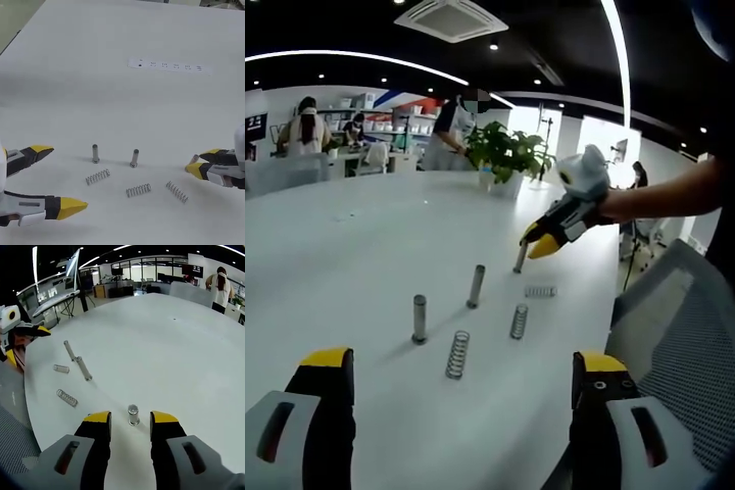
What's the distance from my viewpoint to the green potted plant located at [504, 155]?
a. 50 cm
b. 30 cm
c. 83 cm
c.
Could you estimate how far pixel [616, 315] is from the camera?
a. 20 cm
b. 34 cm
b.
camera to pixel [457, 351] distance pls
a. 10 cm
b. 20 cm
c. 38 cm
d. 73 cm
b.
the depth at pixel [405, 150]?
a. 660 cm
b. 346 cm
b.
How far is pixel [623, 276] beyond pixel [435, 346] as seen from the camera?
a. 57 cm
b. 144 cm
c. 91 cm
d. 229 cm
d.
